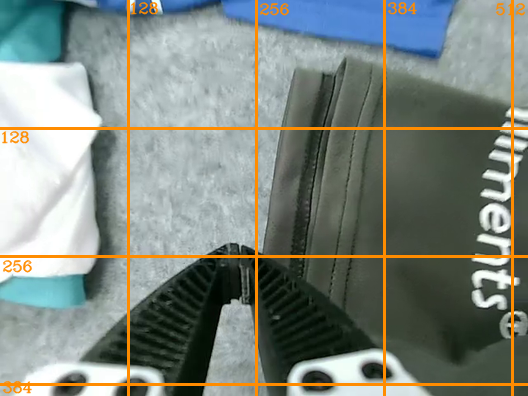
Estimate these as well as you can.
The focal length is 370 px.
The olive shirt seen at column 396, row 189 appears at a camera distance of 16.1 centimeters.
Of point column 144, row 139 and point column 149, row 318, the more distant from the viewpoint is point column 144, row 139.
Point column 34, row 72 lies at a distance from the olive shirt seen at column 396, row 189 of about 15.9 centimeters.
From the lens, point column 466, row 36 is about 17.1 centimeters away.
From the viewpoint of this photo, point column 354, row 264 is 15.7 centimeters away.
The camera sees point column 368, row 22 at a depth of 17.6 centimeters.
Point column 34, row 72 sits 15.4 centimeters from the camera.
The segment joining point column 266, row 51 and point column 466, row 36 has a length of 9.1 centimeters.
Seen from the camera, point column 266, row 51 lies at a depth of 17.6 centimeters.
